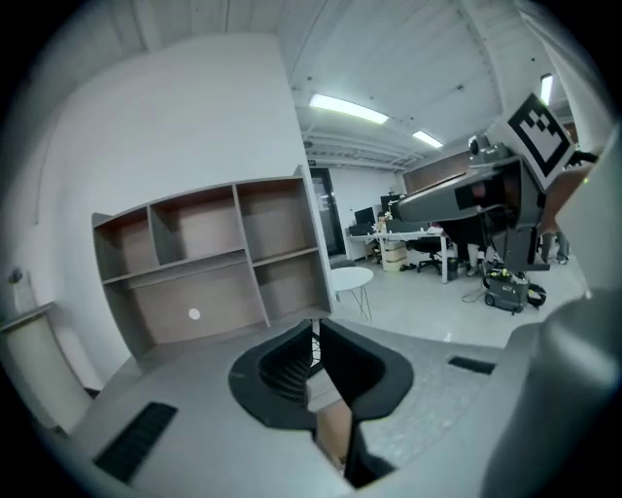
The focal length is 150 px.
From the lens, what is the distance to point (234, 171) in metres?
0.552

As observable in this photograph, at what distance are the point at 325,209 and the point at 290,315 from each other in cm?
352.3

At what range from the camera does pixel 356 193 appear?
13.536 feet

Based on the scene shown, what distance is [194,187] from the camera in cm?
49.1

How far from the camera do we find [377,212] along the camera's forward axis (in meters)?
4.425

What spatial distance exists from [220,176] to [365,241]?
4.068m

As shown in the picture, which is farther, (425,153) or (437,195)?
(425,153)

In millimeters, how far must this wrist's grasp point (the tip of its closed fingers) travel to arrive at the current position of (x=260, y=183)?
516

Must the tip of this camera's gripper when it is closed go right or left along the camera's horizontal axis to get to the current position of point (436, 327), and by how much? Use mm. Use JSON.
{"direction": "right", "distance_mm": 1149}

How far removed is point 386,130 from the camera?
243.0cm

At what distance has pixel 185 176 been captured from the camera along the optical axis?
470 millimetres

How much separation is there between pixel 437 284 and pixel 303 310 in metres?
2.144

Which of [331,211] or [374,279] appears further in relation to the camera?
[331,211]

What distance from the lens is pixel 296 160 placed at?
0.658 metres

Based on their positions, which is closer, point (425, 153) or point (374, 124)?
point (374, 124)

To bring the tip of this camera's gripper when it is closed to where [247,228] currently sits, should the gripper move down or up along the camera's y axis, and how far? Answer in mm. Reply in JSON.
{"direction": "up", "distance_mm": 134}

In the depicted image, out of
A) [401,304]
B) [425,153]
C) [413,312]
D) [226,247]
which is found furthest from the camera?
[425,153]

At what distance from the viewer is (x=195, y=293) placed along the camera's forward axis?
500 mm

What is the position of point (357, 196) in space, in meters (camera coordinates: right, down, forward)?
(1.335, -1.507, 4.137)

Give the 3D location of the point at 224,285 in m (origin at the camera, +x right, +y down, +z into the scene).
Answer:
(-0.362, 0.158, 0.547)

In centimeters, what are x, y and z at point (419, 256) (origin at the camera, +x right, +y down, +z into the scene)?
(248.2, 20.4, 296.5)

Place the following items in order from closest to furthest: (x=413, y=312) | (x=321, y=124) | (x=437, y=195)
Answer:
1. (x=437, y=195)
2. (x=413, y=312)
3. (x=321, y=124)

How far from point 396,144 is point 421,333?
4.112 metres

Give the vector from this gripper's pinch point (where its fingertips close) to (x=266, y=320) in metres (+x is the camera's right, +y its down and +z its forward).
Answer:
(-0.172, 0.210, 0.376)

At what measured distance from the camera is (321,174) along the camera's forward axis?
378.9 centimetres

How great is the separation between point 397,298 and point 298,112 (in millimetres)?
3069

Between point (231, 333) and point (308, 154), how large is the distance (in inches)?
150.34
